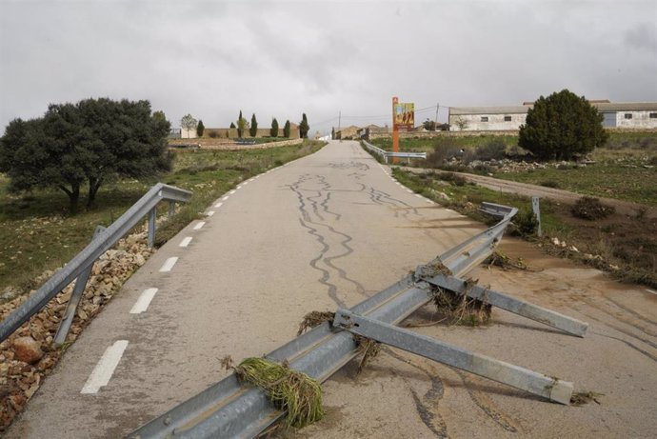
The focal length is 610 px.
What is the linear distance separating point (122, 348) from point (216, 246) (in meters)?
5.06

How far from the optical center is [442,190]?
901 inches

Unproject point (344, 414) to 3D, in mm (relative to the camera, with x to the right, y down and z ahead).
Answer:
(101, 1259, 3930)

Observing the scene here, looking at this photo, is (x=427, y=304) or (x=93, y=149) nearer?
(x=427, y=304)

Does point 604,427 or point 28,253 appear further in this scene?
point 28,253

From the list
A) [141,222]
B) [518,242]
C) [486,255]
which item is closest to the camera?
[486,255]

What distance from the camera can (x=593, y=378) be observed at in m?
4.61

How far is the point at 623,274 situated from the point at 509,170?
32.5 metres

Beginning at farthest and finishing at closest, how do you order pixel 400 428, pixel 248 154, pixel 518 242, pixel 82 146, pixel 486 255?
pixel 248 154 → pixel 82 146 → pixel 518 242 → pixel 486 255 → pixel 400 428

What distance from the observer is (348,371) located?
15.3 feet

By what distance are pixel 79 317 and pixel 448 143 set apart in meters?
47.7

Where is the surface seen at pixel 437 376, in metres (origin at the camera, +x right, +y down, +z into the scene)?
(0.82, 1.19, 4.60)

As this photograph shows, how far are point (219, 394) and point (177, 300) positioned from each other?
3.70 m

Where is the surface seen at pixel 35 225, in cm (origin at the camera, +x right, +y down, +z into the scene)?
(-1219, 24, 2536)

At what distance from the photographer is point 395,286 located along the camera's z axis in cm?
538

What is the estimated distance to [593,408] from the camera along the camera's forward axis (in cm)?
409

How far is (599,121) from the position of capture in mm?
47594

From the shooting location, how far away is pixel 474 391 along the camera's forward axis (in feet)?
14.1

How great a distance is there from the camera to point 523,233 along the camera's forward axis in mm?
11516

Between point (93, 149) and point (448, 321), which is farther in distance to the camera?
point (93, 149)

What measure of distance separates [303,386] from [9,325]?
7.02 ft

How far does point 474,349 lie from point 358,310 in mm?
1242

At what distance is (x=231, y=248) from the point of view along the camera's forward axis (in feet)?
33.1
